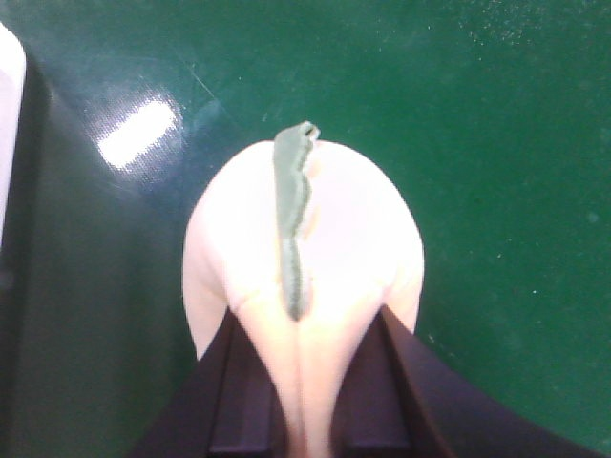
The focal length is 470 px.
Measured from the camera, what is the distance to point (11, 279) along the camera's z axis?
0.169 meters

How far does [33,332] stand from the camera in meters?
0.165

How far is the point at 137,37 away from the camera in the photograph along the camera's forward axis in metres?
0.210

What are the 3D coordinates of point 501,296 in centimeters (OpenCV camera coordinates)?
(7.3, 3.1, 17.8)

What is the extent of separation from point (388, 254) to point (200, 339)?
62mm

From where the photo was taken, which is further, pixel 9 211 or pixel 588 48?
pixel 588 48

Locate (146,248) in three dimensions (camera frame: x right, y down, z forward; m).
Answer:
(-0.060, 0.013, 0.178)

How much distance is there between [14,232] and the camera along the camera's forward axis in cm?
17.4

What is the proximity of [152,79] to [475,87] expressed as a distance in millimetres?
139

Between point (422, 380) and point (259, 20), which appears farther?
point (259, 20)

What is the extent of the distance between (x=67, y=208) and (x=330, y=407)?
13.8cm

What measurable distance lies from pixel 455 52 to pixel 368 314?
0.155 m

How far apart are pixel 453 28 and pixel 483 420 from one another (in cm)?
19.0

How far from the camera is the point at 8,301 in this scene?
16.6cm

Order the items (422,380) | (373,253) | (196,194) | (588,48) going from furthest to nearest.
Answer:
(588,48) → (196,194) → (373,253) → (422,380)

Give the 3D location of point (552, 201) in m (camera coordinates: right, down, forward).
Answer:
(0.096, -0.005, 0.189)

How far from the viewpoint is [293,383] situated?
0.091 m

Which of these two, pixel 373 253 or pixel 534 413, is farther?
pixel 534 413

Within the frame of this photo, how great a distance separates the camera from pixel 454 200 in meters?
0.192

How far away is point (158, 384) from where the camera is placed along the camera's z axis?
16.3cm

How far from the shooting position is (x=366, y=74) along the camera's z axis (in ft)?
0.683

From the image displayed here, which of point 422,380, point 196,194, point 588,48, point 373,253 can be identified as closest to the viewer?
point 422,380

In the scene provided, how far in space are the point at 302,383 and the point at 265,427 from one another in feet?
0.045
